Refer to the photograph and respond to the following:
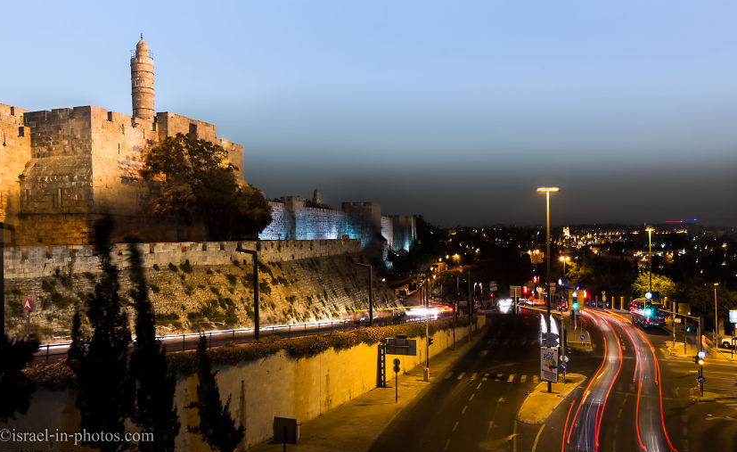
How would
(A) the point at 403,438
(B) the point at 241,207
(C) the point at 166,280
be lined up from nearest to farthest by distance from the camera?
1. (A) the point at 403,438
2. (C) the point at 166,280
3. (B) the point at 241,207

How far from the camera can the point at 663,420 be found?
2609 cm

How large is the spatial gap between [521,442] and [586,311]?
56.7 m

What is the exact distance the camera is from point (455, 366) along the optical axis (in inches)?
1570

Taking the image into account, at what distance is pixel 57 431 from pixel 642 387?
94.0 feet

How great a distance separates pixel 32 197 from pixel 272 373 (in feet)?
75.7

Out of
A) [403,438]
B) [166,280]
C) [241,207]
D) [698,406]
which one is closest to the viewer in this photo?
[403,438]

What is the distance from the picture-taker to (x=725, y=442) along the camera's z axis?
23.0m

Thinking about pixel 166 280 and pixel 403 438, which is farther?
pixel 166 280

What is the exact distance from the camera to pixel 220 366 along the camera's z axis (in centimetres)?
2117

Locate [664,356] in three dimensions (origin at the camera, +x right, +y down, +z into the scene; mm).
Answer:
(21035, 9253, 42731)

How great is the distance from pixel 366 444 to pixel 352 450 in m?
1.00

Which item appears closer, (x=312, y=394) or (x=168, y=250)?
(x=312, y=394)

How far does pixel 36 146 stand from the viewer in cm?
3828

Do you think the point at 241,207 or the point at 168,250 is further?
the point at 241,207

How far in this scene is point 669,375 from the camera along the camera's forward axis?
35.9 m

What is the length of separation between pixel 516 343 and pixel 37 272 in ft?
116

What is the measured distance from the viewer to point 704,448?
2220 centimetres

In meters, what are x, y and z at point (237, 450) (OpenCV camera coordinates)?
(-4.71, 8.08, 21.75)

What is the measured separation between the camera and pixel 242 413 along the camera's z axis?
72.4 ft

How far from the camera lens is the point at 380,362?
34.0m

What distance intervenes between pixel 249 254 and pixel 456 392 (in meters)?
17.4

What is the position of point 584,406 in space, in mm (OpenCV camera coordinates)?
(10198, 8514, 28458)
